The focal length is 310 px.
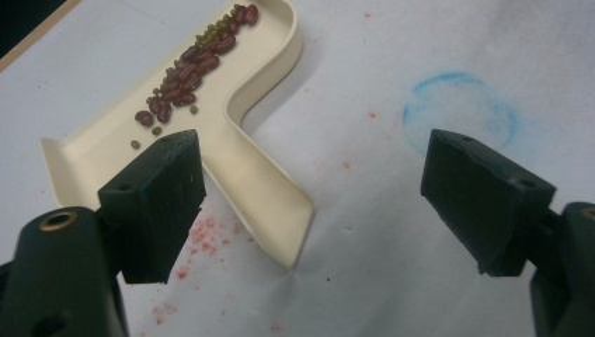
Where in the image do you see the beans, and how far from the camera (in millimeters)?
(190,77), 202 millimeters

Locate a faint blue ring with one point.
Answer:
(460,106)

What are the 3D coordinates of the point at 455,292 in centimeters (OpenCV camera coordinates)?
(5.6, 4.4, 10.8)

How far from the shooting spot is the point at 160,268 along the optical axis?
78mm

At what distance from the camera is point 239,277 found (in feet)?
0.445

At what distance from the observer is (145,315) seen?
0.467ft

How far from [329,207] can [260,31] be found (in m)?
0.137

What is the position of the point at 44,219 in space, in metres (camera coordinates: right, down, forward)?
(-0.060, 0.012, 0.071)

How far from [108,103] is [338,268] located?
0.689 feet

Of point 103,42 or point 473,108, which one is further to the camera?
point 103,42

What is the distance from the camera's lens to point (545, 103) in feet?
0.419

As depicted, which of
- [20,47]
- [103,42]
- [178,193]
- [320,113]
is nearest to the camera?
[178,193]

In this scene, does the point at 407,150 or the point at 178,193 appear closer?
the point at 178,193

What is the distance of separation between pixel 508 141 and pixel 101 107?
0.850 ft

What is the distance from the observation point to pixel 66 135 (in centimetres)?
22.8

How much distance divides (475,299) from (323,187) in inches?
2.84

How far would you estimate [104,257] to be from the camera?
0.062 meters

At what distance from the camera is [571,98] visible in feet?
0.410

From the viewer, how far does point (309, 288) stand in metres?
0.124
